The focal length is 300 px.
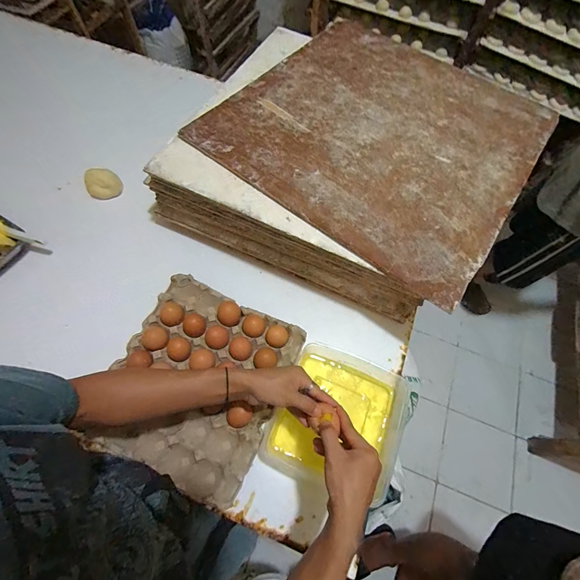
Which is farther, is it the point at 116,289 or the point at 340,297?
the point at 116,289

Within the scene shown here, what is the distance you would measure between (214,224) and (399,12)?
133.2 cm

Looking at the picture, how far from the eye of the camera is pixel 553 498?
1.22 metres

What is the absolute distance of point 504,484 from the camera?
128.4cm

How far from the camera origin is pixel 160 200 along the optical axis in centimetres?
64.5

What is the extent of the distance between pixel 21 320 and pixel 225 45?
1972mm

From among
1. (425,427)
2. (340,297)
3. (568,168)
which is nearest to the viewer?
(340,297)

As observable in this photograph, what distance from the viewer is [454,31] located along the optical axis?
3.973ft

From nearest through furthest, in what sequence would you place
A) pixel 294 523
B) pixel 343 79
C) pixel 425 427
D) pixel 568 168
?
pixel 294 523, pixel 343 79, pixel 568 168, pixel 425 427

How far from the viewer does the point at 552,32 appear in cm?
111.2

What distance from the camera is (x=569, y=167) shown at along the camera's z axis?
0.90 m

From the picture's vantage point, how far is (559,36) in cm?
111.4

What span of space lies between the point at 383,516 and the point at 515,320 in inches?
46.78

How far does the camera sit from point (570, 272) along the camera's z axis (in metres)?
1.56

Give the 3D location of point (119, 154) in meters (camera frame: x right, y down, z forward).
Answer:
(-0.727, -0.579, 1.285)

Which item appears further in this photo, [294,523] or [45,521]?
[294,523]

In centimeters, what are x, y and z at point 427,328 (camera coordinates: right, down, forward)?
(67.1, 18.5, 145.9)

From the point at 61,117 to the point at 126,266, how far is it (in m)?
0.75

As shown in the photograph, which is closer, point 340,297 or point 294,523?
point 294,523

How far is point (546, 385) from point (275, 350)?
1.45 m

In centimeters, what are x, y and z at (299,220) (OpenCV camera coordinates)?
(1.7, -12.4, 52.9)

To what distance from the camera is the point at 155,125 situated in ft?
3.91

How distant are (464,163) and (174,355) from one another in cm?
68.0
